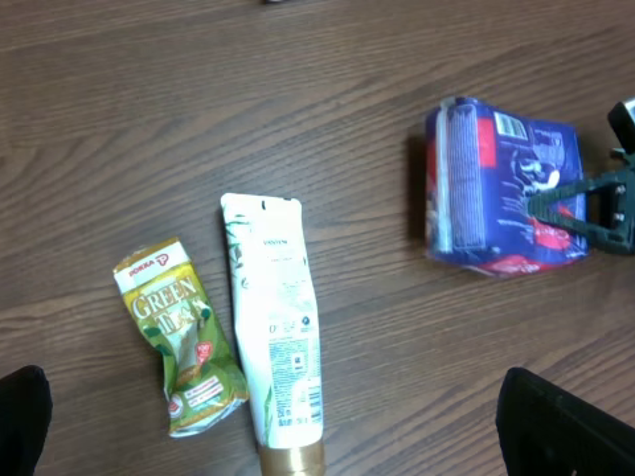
- required TCP move to reach the barcode at (508, 124): 186 mm right / 7 mm up / 265 mm forward
- end effector advance needed to reach the green packet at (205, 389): 138 mm
- distance, fingertips to the purple pack: 305 mm
- the green packet sideways distance from gripper: 40 mm left
- remaining stroke from fingertips to the white tube: 190 mm
- the white tube horizontal offset from tool tip: 6 mm right
